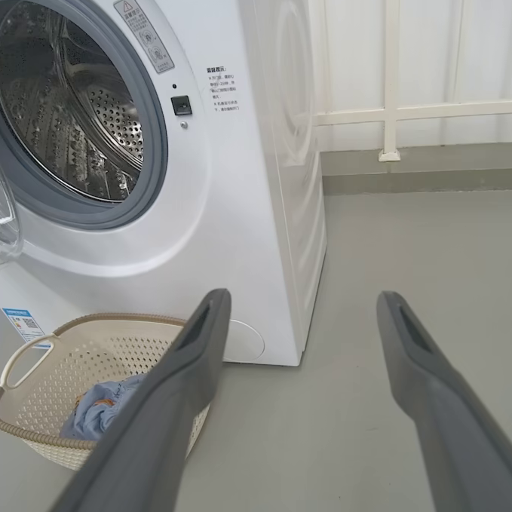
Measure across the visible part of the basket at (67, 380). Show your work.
Real span ≈ 21.6 cm
Edges: (23, 441), (118, 313)
Apparent span = sqrt((118 - 23)^2 + (441 - 313)^2) = 159 px
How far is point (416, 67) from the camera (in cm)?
109.2
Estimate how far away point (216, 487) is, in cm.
48.0
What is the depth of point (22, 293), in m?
0.638
